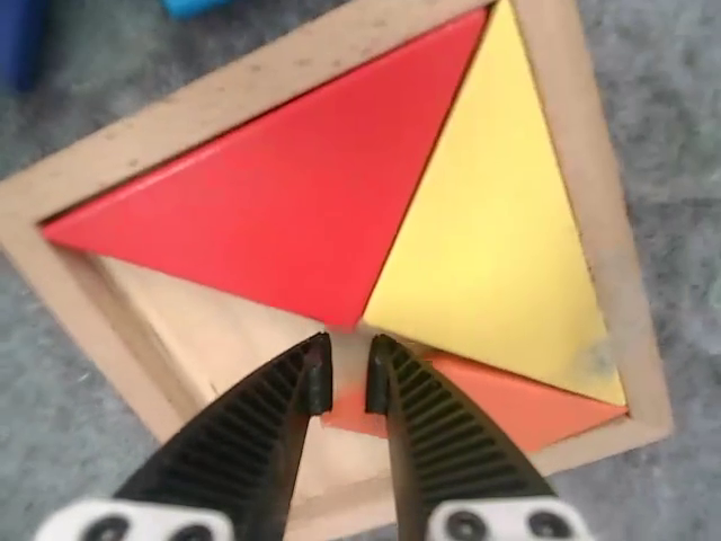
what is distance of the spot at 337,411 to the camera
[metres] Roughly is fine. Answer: That's 0.14 metres.
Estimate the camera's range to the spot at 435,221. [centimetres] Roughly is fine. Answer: 11 centimetres or so.
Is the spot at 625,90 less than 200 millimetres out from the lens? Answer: yes
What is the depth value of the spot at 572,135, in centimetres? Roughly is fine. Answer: 11 centimetres, roughly.
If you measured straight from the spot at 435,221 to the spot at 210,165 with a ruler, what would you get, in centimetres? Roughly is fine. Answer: Looks like 5 centimetres.
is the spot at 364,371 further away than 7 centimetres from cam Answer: yes
